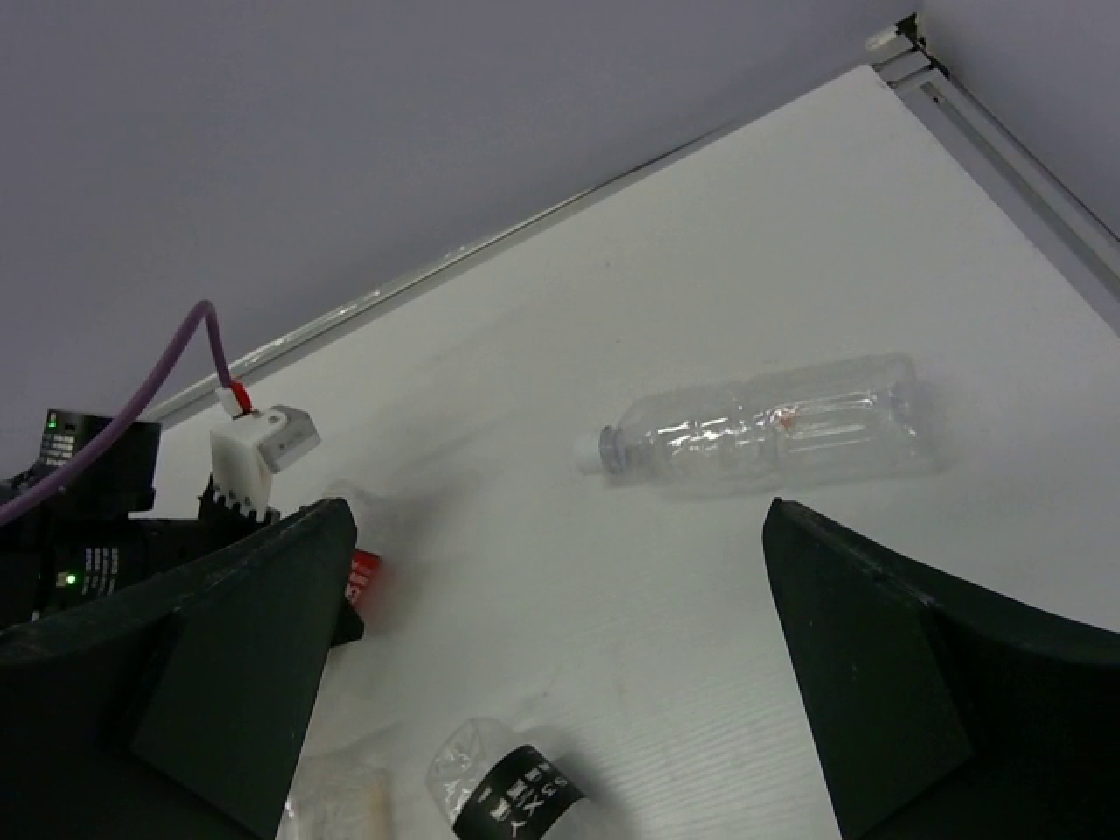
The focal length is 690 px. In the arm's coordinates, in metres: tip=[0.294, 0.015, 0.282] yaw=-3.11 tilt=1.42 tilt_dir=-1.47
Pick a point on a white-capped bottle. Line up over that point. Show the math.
White-capped bottle: at (837, 420)
Where the gripper would land: (790, 708)
Offset right in the picture ≈ 0.057 m
Offset up in the picture ≈ 0.166 m
Picture right, in the arm's axes = (cos(yaw), sin(yaw)) = (cos(-3.11), sin(-3.11)) = (-1.000, -0.032)
Picture up, in the arm's axes = (-sin(yaw), cos(yaw)) = (0.032, -1.000)
Move = offset right · picture right + offset up · picture up = 0.057 · (-1.000, -0.032) + 0.166 · (0.032, -1.000) = (-0.052, -0.168) m
New position = tip + move = (0.294, 0.015) + (-0.052, -0.168) = (0.242, -0.153) m
Length of the move = √((-0.052)² + (-0.168)²) = 0.176 m
Lined up already (within 0.02 m)? 0.176 ≥ 0.02, so no
